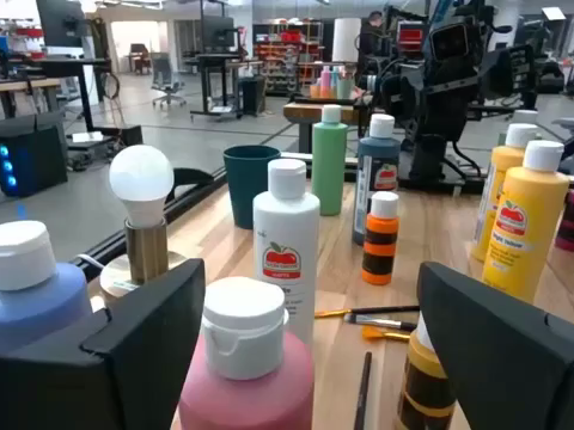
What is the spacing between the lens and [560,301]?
1.159 ft

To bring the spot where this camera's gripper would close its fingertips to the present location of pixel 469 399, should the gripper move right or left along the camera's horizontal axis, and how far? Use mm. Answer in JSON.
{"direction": "right", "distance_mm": 33}

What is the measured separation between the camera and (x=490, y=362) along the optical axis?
7.7 centimetres

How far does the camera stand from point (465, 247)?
0.439m

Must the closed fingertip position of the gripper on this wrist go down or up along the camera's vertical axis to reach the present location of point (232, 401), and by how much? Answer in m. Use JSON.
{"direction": "down", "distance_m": 0.044}

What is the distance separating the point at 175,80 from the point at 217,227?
16.326 ft

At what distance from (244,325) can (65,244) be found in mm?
2313

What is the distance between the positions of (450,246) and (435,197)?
145 mm

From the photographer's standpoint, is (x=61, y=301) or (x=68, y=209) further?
(x=68, y=209)

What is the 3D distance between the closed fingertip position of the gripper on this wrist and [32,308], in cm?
14.5

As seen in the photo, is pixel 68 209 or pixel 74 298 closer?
pixel 74 298

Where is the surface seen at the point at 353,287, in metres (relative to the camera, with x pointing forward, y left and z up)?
(0.372, -0.063, -0.069)

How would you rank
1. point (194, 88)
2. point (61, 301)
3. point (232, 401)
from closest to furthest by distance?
point (232, 401) < point (61, 301) < point (194, 88)

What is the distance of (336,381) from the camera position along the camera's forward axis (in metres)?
0.271

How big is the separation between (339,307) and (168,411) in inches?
10.87

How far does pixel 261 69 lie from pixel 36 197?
2924 mm

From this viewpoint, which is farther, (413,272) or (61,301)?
(413,272)

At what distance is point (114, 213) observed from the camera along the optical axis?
2457 mm

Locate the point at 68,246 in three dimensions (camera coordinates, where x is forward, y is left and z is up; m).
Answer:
(2.069, 1.188, -0.173)

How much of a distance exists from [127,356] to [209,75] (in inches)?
196.18

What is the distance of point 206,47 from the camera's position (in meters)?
4.478

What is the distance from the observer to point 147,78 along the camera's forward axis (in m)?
4.801

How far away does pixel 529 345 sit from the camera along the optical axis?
2.60 inches

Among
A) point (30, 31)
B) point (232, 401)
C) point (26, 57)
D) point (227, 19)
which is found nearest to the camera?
point (232, 401)

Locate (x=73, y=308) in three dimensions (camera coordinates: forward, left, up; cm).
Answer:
(19.1, 10.8, -4.7)

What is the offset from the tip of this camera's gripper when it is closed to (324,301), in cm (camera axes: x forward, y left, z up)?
(24.4, -2.6, -5.9)

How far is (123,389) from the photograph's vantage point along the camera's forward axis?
0.205 feet
